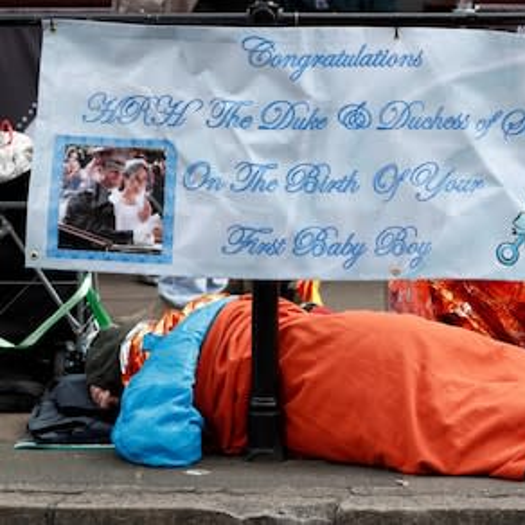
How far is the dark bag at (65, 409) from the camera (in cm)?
565.2
